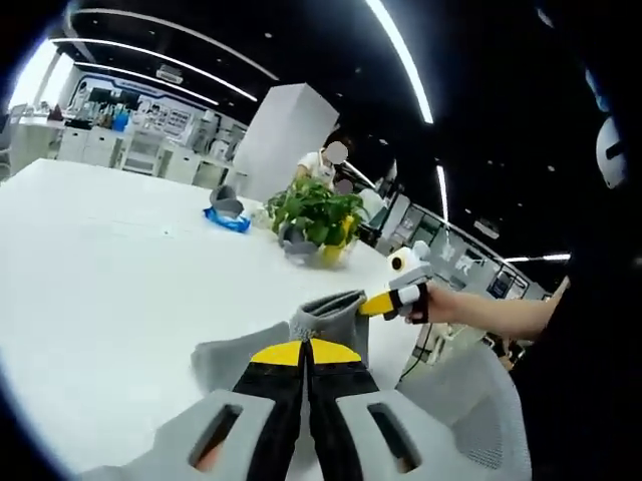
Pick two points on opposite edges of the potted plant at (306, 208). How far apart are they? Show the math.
True span ≈ 35.1 cm
Edge pixels: (278, 192), (353, 235)
Span in the image = √((353 - 278)² + (235 - 192)²) = 86 px
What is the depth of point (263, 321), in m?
0.362
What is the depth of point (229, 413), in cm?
4.6
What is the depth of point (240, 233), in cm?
70.0
